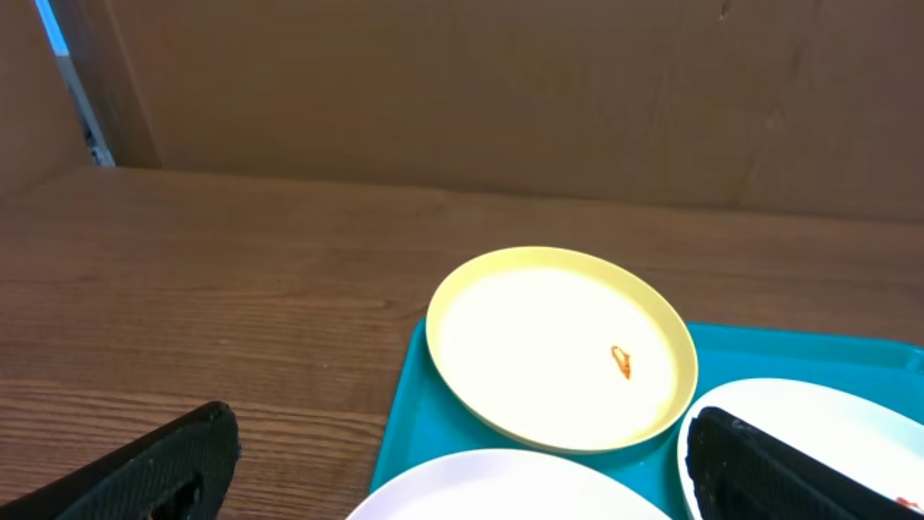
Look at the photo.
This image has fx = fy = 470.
- the yellow-green plate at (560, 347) horizontal offset from tool tip: 7.1 centimeters to the right.
- the yellow-green plate distance along gripper axis: 21.2 centimeters.
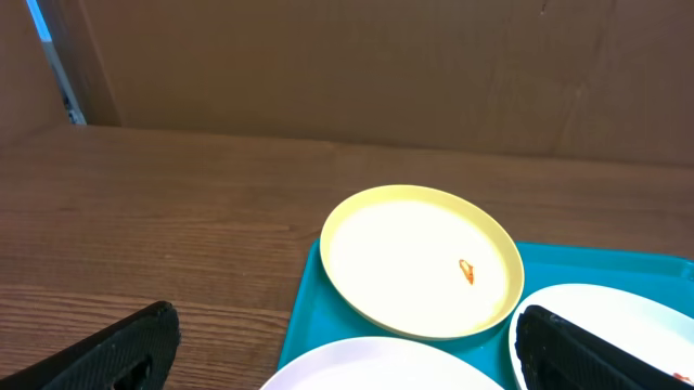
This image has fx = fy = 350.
- the yellow-green plate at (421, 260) horizontal offset from tool tip: 7.1 centimeters to the right.
- the yellow-green plate distance along gripper axis: 21.2 centimeters.
